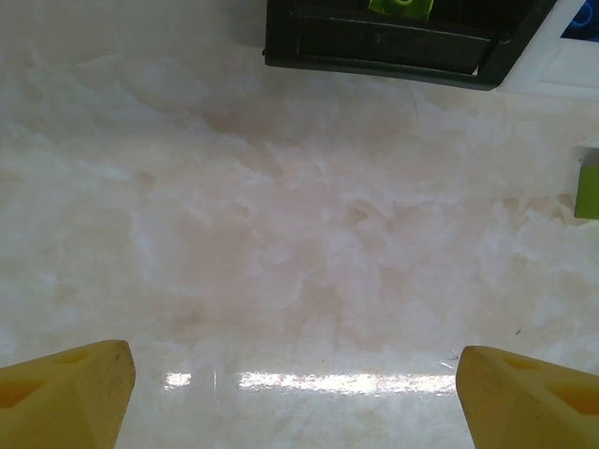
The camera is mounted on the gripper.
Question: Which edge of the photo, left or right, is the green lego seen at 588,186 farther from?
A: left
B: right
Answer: A

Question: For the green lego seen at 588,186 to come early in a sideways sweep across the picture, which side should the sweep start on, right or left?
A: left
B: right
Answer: B

